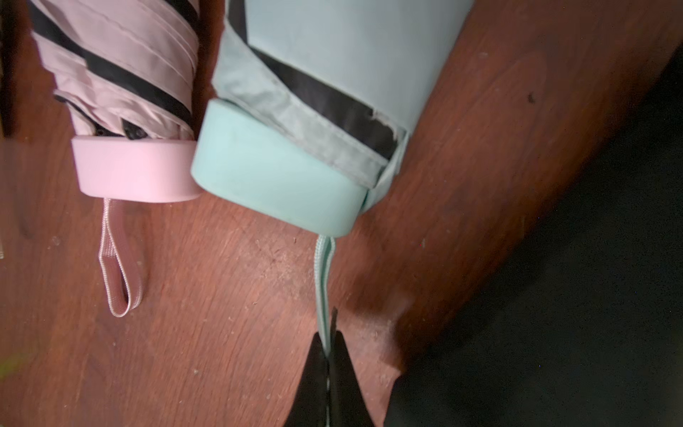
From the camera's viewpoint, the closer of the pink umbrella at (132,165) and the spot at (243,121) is the spot at (243,121).
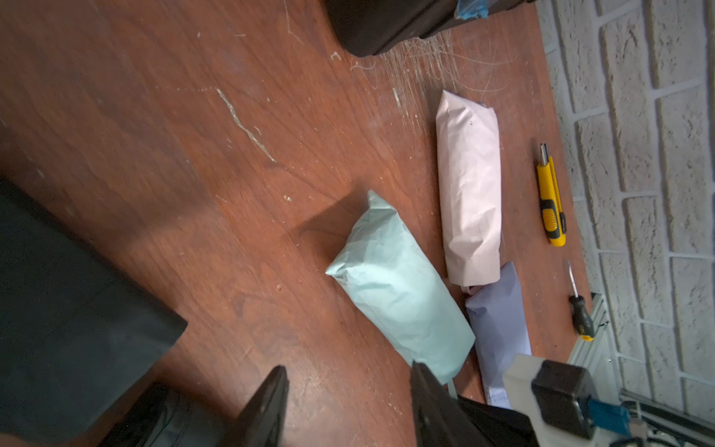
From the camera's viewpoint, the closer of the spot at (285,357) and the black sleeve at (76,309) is the black sleeve at (76,309).
